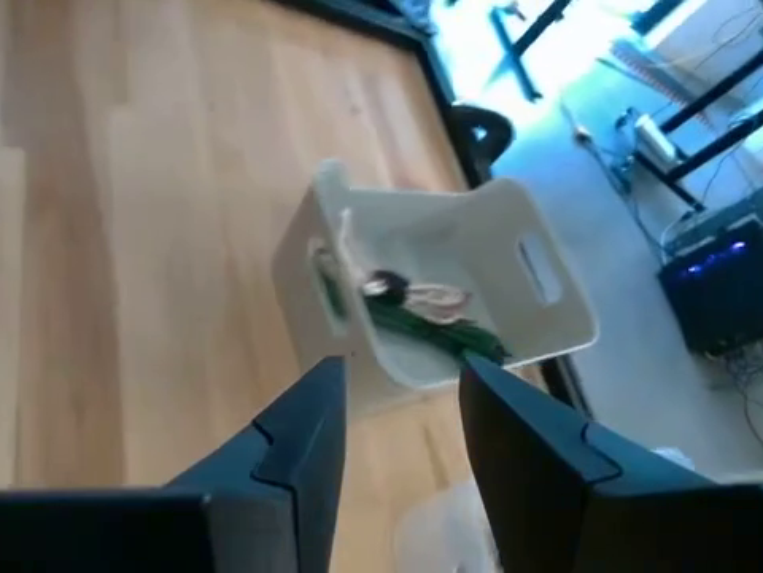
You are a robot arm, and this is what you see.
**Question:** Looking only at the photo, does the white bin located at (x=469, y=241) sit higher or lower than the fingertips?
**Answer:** higher

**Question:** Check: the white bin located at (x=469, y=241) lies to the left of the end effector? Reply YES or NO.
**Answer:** NO

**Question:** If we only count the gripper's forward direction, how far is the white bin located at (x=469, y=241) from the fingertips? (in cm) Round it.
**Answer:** 32 cm

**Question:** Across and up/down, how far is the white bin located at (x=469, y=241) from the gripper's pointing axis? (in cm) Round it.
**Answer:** right: 8 cm; down: 6 cm

